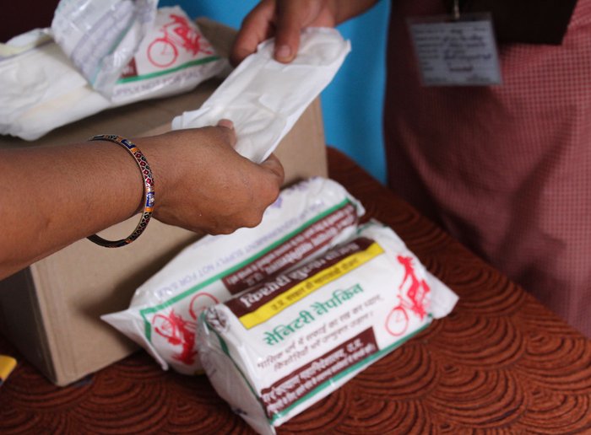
Prompt: Can you tell how far the white wrapper at (317, 326) is from the camera?
(A) 3361 mm
(B) 1613 mm
(C) 7001 mm
(D) 774 mm
Response: D

Prompt: Camera distance of the beaded bangle?
(A) 680 mm
(B) 341 mm
(C) 1356 mm
Response: A

Prompt: How much distance lies between the yellow label on packet at (310, 286) and the beaded bangle at (146, 191), point to point?
(A) 713 mm
(B) 271 mm
(C) 440 mm
(D) 167 mm
Response: D

Prompt: Estimate depth: the yellow label on packet.
(A) 515 mm
(B) 796 mm
(C) 333 mm
Response: B

Prompt: What distance separates pixel (187, 321) from the camera?
(A) 1736 mm
(B) 806 mm
Response: B

Prompt: Pixel (205, 223) is how far from the camera?
(A) 393 mm
(B) 206 mm
(C) 108 mm
(D) 747 mm
Response: D

